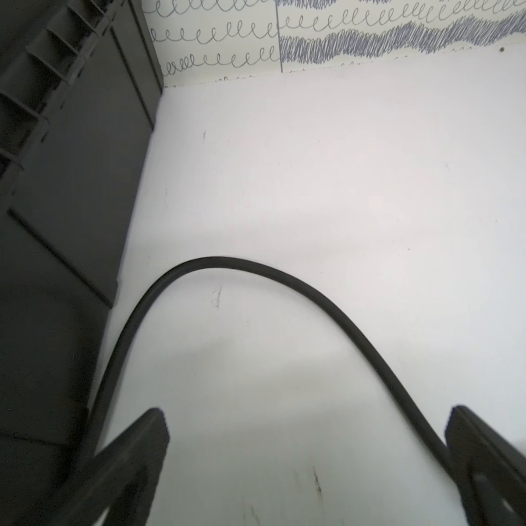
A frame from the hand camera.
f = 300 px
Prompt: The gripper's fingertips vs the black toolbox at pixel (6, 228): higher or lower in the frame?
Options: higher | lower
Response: lower

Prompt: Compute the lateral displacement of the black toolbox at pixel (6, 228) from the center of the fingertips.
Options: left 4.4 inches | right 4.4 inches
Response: left 4.4 inches

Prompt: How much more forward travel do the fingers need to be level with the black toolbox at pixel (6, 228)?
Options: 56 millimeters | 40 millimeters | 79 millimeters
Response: 40 millimeters

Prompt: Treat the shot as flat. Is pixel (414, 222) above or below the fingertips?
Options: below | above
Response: above

